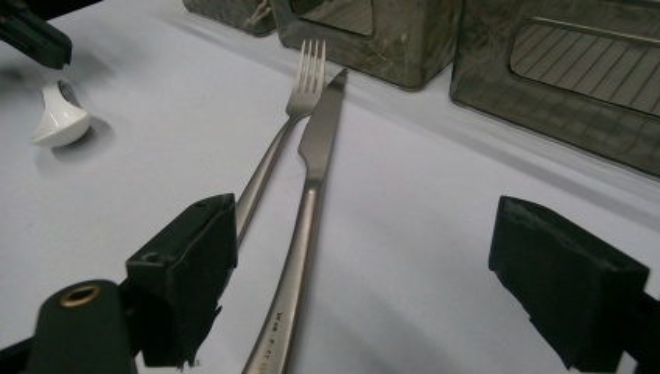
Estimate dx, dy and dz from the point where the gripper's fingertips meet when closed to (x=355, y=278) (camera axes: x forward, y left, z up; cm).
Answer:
(4.1, -0.3, -3.3)

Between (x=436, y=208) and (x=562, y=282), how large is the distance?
0.102 metres

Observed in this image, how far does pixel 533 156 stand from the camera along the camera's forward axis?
182 millimetres

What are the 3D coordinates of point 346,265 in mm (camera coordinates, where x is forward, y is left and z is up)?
(158, -8, -36)

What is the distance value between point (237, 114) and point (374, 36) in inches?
4.37

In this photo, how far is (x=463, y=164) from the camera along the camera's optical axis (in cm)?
18.6

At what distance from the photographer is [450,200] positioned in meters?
0.172

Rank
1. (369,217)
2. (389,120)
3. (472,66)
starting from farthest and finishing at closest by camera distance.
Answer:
(389,120) > (472,66) > (369,217)

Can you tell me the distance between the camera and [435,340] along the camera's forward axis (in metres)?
0.132

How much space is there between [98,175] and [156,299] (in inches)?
8.18

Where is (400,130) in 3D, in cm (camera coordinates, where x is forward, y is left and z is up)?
(21.1, -4.5, 3.6)

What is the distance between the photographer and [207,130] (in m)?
0.242

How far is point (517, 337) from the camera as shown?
12.8 centimetres

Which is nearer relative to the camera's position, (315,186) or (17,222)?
(315,186)

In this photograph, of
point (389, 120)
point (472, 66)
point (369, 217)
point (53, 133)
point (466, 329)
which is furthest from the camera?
point (53, 133)

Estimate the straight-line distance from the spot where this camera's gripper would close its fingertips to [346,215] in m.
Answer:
0.064

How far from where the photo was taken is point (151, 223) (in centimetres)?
19.2

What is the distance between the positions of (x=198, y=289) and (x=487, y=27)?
0.185 m

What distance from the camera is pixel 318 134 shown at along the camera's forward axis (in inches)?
8.48

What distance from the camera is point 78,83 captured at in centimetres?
31.9

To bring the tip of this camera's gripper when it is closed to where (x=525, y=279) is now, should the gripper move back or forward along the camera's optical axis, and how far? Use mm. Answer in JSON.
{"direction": "back", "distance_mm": 31}

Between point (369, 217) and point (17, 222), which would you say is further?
point (17, 222)

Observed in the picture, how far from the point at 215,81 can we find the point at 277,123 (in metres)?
0.090

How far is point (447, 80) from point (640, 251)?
148 millimetres

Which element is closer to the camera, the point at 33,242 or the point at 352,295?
the point at 352,295

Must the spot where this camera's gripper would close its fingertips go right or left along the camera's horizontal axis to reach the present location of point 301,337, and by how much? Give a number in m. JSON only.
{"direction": "left", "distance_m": 0.021}

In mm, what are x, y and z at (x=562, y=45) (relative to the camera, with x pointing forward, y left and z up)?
(244, -170, 103)
